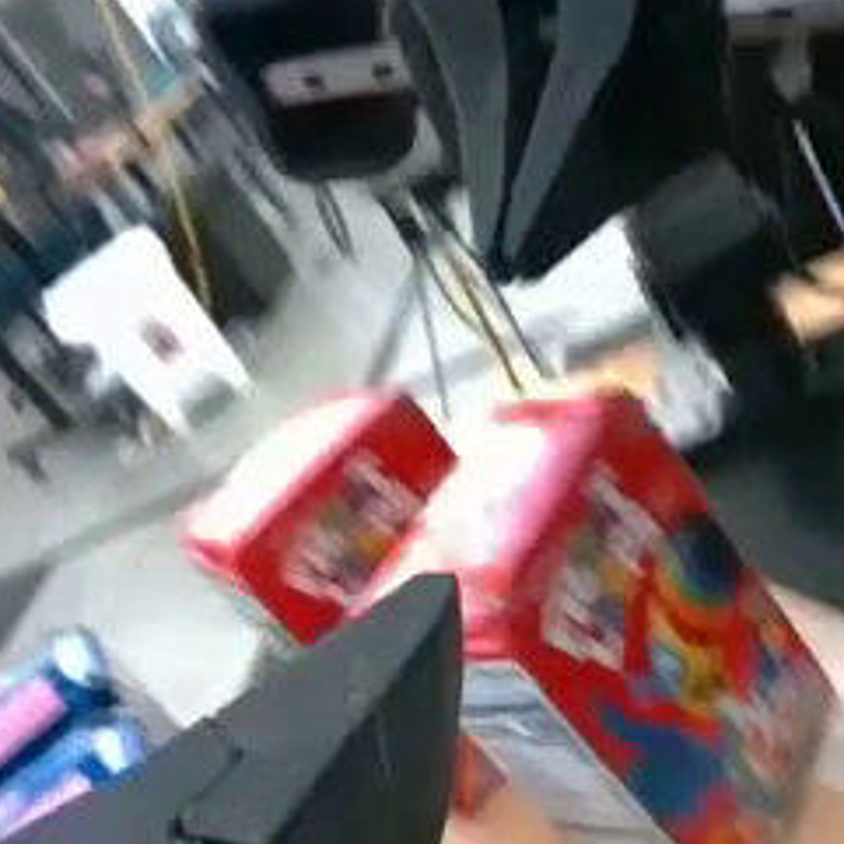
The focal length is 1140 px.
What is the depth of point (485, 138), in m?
0.237
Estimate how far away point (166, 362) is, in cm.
377.1
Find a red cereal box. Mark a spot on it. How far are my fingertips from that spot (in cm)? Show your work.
Where the fingertips would meet: pixel (682, 622), depth ≈ 11.0 cm
Red cereal box: pixel (306, 516), depth ≈ 31.9 cm
Forward = object depth − fingertip depth = 31.9 − 11.0 = 20.9 cm
Right of the fingertips ≈ -8.6 cm
Down from the fingertips ≈ 0.7 cm
Straight-line distance = √(forward² + right² + down²) = √(20.9² + (-8.6)² + 0.7²) = 22.6 cm
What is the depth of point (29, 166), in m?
3.964
